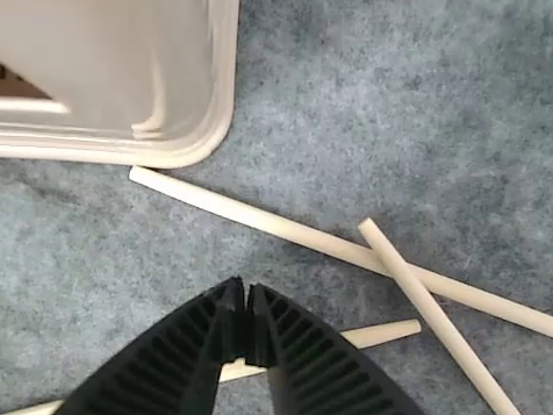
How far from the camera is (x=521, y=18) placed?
0.158 metres

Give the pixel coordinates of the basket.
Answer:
[136,61]

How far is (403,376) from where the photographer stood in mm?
148

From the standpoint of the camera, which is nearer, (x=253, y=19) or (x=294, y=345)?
(x=294, y=345)

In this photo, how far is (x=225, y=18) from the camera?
5.87 inches

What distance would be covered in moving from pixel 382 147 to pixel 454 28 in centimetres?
4.2

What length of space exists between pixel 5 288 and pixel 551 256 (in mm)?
153

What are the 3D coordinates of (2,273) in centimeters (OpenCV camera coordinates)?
(-7.5, 1.8, 14.4)

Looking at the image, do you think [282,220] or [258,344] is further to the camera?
[282,220]

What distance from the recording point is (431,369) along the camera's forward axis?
149 millimetres

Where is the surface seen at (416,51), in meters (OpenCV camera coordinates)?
(0.041, -0.046, 0.156)

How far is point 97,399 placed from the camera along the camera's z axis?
0.087 metres

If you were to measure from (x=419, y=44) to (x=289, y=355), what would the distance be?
10.2 centimetres

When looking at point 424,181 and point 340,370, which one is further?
point 424,181

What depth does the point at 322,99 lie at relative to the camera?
15.3 cm

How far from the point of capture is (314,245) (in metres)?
0.148

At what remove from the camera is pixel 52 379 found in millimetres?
143
